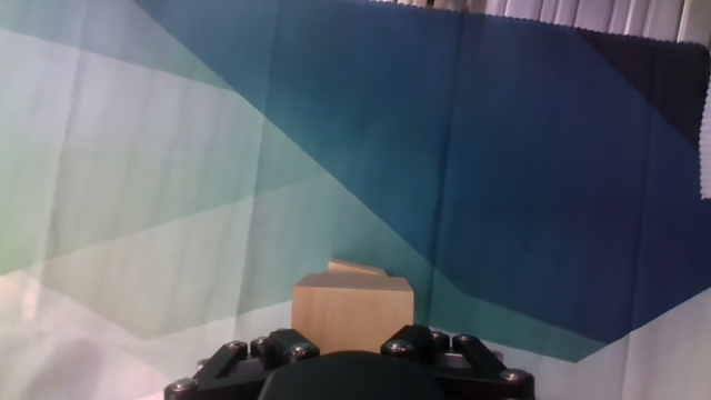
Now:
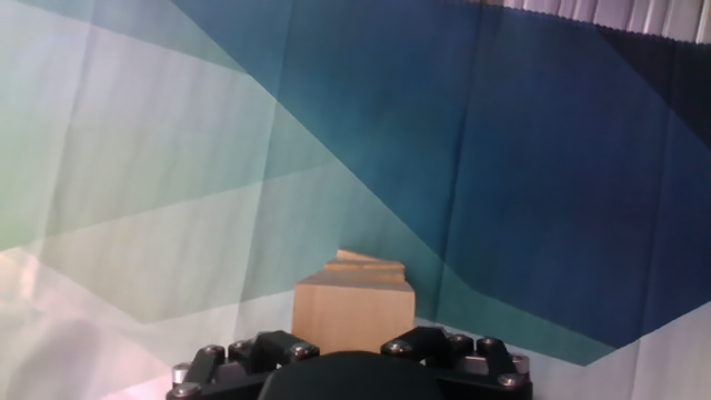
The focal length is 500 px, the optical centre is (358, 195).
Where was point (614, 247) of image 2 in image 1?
[601, 246]
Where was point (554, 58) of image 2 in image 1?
[536, 62]
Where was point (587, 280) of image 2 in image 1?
[575, 280]
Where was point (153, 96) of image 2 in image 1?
[144, 117]
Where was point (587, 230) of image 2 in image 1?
[573, 231]
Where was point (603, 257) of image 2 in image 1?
[590, 256]
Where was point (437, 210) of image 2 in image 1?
[425, 217]
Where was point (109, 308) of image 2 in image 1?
[110, 326]
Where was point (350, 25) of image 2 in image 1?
[333, 38]
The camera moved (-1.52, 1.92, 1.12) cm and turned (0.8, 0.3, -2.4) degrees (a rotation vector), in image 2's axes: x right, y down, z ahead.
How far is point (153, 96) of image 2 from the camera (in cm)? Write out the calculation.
Match in image 1: (144, 117)
Lens distortion: small
With the camera's turn undone = (144, 117) rotated by (-0.8, -0.3, 2.4) degrees = (145, 115)
Shift in y = 115 - 96 = 19 px
Pixels from centre = 115 - 195 = -80 px
Depth = (focal length * move down - pixels from centre * move ahead) / shift = (500 * 1.92 - (-80) * 1.12) / 19 = (960 - (-89.6)) / 19 = 1049.6 / 19 = 55.2 cm
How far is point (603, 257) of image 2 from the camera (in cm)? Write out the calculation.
Match in image 1: (590, 256)
Lens distortion: small
With the camera's turn undone = (590, 256) rotated by (-0.8, -0.3, 2.4) degrees = (584, 273)
Shift in x = 584 - 603 = -19 px
Pixels from centre = 584 - 358 = 226 px
Depth = (focal length * move right - pixels from centre * move ahead) / shift = (500 * (-1.52) - 226 * 1.12) / (-19) = (-760 - 253.12) / (-19) = -1013.12 / (-19) = 53.3 cm
